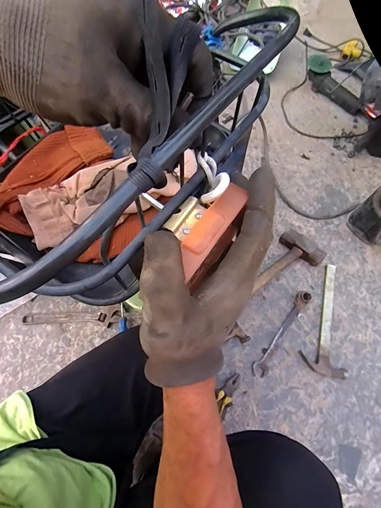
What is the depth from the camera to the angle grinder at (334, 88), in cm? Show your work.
Edge pixels: (309, 56), (353, 115)
True span parallel to the image plane ≈ 30.9 cm
Span in the image = √((353 - 309)² + (115 - 56)²) = 74 px
Focal length ≈ 260 px
Distance from the camera = focal length × true span / span in the image = 260 × 30.9 / 74 = 108.6 cm
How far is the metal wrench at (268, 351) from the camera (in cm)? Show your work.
Edge pixels: (306, 291), (255, 376)
True span parallel to the image plane ≈ 28.0 cm
Span in the image = √((306 - 255)² + (376 - 291)²) = 99 px
Distance from the camera = focal length × true span / span in the image = 260 × 28.0 / 99 = 73.5 cm
